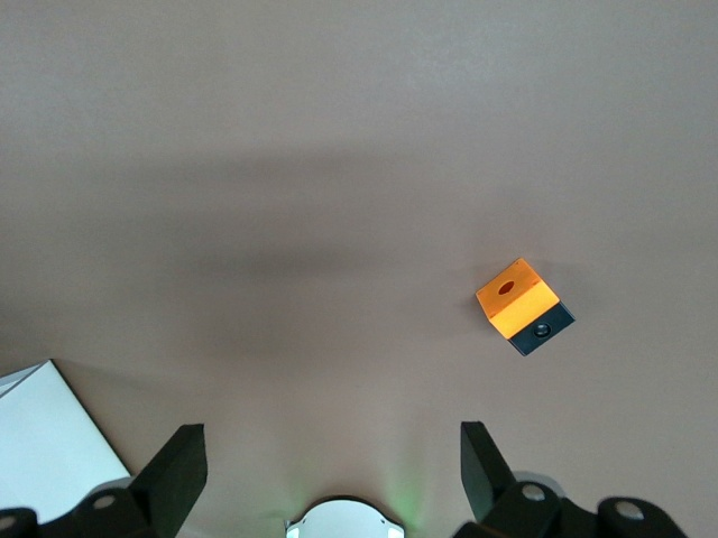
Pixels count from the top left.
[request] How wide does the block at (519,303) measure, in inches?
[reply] 2.7
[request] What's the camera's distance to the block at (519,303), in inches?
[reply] 18.2
